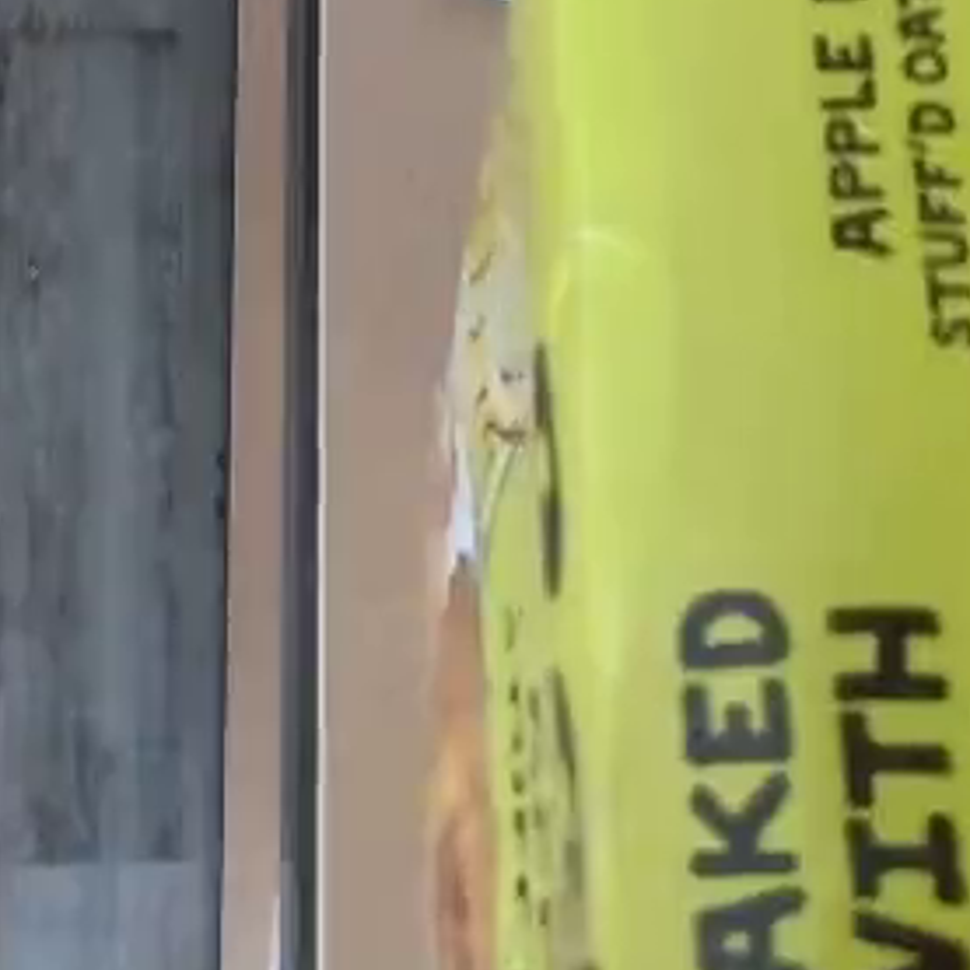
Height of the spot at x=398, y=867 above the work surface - 0 millimeters.
